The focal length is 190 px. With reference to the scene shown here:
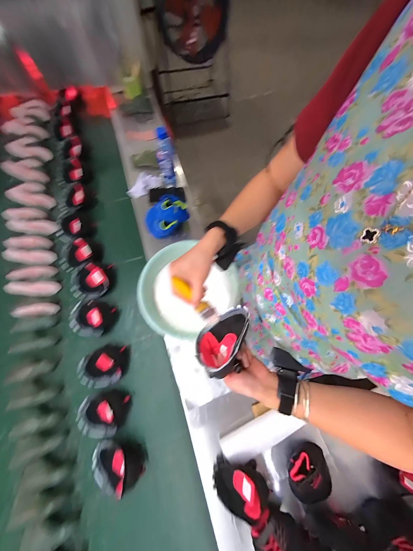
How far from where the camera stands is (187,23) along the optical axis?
1.40 metres

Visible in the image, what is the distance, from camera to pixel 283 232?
225 mm

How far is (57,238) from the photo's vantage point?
0.72 m

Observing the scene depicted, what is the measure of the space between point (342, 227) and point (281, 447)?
2.220 feet

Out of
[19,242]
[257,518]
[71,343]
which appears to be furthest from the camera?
[19,242]

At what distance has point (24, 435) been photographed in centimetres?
52.0

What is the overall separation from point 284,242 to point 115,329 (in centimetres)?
62.6

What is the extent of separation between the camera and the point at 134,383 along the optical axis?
0.62 meters

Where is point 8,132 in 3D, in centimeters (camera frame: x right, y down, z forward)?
(-90.8, -65.5, 85.5)

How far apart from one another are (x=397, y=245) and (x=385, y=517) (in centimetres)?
76.2

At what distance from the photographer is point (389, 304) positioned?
13.6cm

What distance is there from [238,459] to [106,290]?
65.2 cm

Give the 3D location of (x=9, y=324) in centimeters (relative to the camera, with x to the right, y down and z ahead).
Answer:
(-65.0, 16.2, 61.5)

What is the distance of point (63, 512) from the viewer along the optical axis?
491 mm

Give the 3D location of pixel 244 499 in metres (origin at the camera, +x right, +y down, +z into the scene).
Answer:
(0.097, 0.573, 0.477)

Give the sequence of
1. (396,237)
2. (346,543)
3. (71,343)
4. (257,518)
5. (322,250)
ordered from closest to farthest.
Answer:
(396,237), (322,250), (346,543), (257,518), (71,343)

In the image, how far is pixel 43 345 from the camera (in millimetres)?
595

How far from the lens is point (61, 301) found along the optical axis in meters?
0.66

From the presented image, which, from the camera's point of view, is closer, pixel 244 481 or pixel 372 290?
pixel 372 290

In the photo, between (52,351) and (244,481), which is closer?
(244,481)

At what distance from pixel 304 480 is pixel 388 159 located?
0.69 metres

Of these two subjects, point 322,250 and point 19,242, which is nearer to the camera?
point 322,250

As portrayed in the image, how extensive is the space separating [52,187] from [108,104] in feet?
1.72
